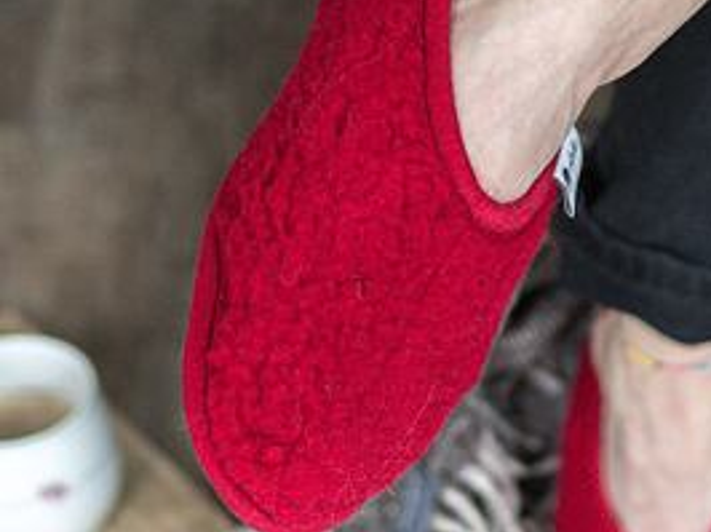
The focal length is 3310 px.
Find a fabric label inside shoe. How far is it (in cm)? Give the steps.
Location: (570, 169)
Endpoints: (567, 215), (573, 126)
Apparent size = sqrt((573 - 567)**2 + (215 - 126)**2) = 89 px
True size ~ 2.9 cm
Distance = focal length * true size / apparent size = 3310 * 2.9 / 89 = 107.9 cm
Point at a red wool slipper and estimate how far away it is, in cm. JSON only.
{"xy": [354, 233], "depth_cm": 104.2}
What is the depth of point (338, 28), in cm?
106.8
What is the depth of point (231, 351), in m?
1.05
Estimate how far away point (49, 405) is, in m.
1.34
